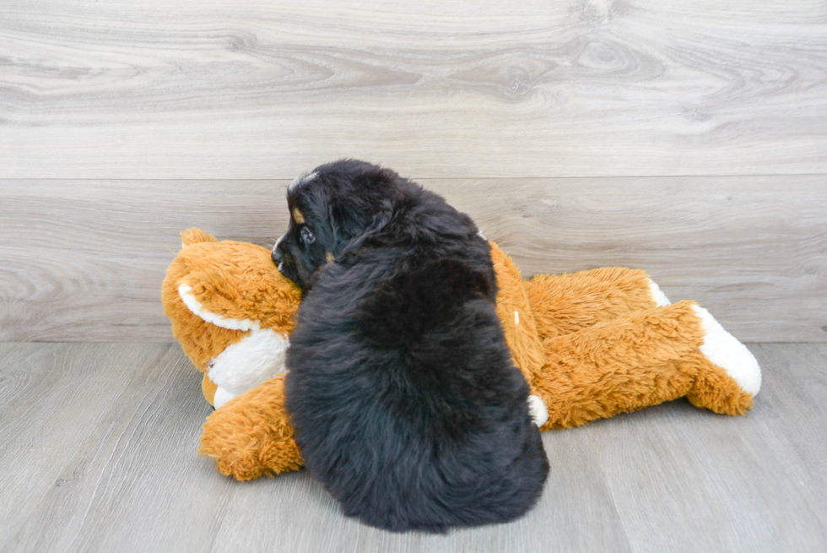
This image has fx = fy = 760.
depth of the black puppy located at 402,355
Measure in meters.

0.60

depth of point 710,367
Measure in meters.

0.71

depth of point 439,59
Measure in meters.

0.78

